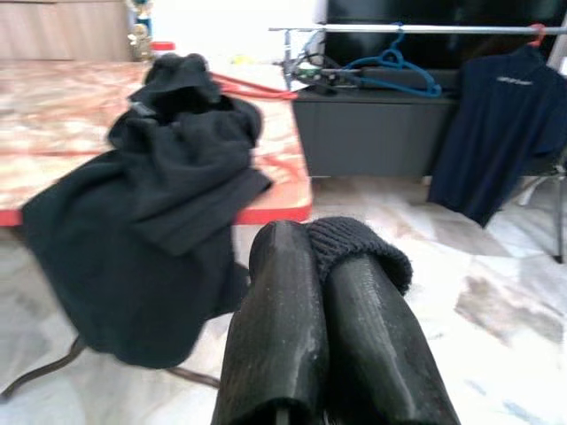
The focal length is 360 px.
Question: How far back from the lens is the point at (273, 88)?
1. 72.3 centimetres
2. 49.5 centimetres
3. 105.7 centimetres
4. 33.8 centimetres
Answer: 1.

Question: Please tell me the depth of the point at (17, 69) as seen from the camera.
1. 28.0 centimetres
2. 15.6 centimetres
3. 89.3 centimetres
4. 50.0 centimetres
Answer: 3.

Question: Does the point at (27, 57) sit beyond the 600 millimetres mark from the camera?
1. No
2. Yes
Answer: 2.

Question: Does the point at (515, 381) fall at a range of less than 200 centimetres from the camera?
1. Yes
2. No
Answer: 1.

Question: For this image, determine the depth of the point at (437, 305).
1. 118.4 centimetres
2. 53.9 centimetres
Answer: 1.

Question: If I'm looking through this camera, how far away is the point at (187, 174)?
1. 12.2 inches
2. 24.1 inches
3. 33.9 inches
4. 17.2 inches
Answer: 1.

